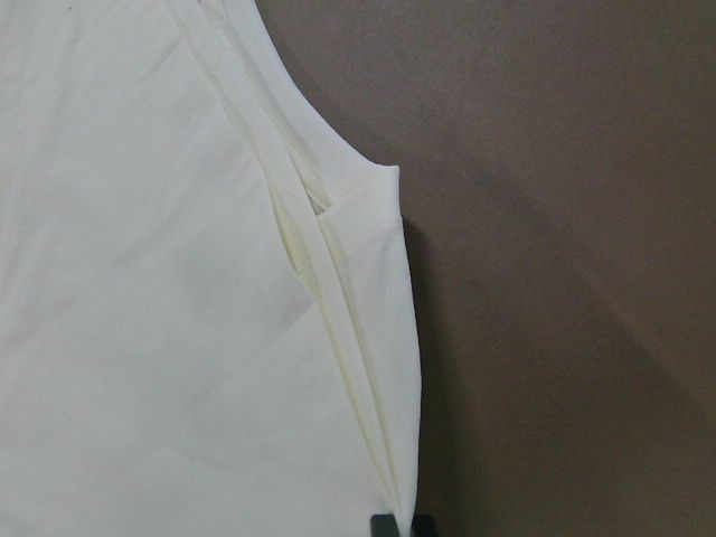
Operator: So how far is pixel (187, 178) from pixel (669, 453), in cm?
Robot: 24.1 centimetres
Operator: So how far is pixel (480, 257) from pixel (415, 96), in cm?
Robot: 8.0 centimetres
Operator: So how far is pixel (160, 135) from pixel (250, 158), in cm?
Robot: 5.4 centimetres
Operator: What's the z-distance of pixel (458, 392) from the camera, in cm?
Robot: 21.4 centimetres
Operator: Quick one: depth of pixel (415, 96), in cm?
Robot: 23.5 centimetres
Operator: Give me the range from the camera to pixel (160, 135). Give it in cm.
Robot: 26.8 centimetres
